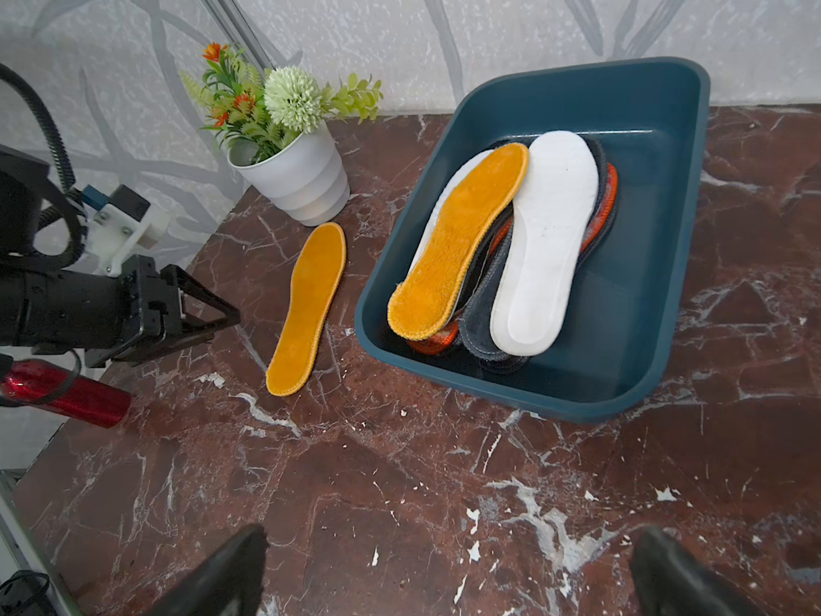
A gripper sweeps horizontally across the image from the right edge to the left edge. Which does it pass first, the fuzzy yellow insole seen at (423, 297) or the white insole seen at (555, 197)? The white insole.
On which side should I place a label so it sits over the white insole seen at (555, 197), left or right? Right.
